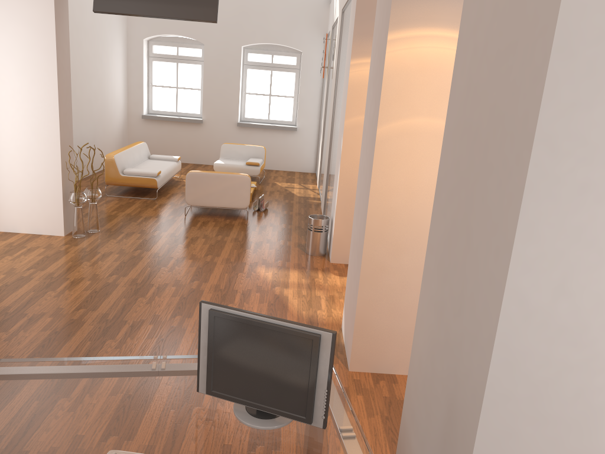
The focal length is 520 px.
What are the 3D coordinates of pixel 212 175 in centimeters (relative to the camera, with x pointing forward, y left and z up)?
(733, 126, 72)

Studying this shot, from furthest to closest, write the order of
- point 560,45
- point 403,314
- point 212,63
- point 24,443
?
point 212,63 → point 403,314 → point 24,443 → point 560,45

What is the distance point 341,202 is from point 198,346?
4034 millimetres

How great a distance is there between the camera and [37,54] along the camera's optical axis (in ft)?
18.5

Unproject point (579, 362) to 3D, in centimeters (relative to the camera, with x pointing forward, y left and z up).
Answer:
(126, -67, -33)

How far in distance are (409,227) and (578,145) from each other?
7.79 ft

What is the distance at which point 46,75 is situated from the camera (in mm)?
5714

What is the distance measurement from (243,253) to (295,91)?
6662mm

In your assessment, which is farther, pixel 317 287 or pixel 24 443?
pixel 317 287

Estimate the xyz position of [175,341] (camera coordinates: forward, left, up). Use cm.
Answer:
(399, 97, -87)

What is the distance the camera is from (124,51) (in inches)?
438

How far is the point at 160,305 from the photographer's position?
4.57 metres

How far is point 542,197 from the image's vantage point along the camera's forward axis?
1155 millimetres

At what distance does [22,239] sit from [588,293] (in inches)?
241

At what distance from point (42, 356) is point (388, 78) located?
9.79 ft

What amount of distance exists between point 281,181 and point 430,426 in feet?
29.9

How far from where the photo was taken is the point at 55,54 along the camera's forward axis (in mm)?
5653

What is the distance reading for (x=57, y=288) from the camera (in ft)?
15.6

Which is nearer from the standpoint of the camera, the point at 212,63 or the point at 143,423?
the point at 143,423

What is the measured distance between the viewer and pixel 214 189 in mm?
7387

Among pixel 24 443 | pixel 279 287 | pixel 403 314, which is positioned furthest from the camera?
pixel 279 287

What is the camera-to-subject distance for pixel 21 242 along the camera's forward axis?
232 inches

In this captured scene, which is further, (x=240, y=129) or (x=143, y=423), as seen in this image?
(x=240, y=129)
